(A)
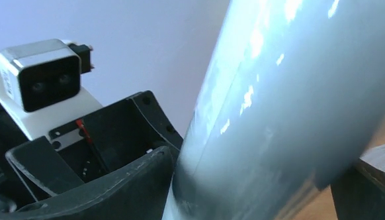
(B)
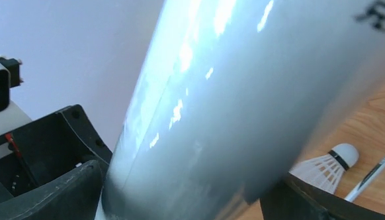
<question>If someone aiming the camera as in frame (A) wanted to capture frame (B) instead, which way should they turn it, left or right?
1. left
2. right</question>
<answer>2</answer>
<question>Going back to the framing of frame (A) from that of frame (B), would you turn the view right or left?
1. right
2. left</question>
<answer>2</answer>
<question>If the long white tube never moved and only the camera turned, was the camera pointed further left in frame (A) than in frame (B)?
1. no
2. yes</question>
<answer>2</answer>
